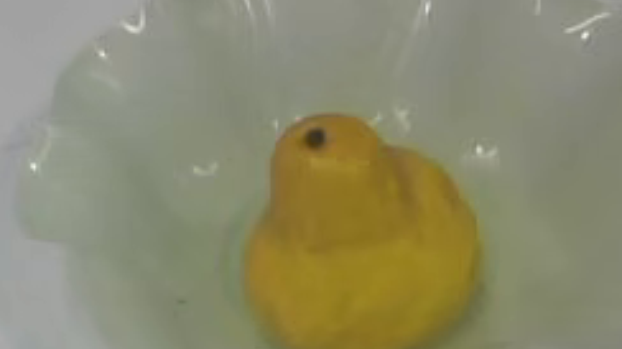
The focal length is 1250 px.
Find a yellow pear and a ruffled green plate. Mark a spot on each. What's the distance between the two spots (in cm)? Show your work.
Yellow pear: pixel (358, 253), depth ≈ 36.8 cm
Ruffled green plate: pixel (516, 75), depth ≈ 44.9 cm
Difference across the image ≈ 10.0 cm
Depth difference = 44.9 - 36.8 = 8.1 cm
Total distance = √(difference across the image² + depth difference²) = √(10.0² + 8.1²) = 12.9 cm
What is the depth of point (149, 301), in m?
0.408
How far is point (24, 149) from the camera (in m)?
0.498
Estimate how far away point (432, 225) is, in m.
0.372
